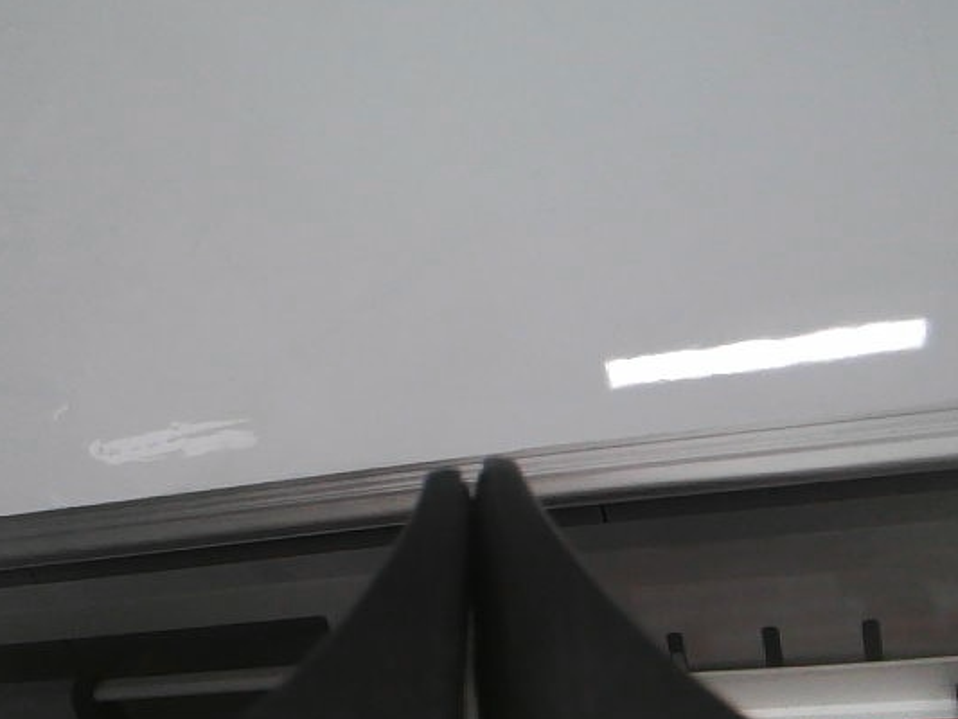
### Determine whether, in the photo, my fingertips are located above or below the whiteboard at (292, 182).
below

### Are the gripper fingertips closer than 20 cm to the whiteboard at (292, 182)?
no

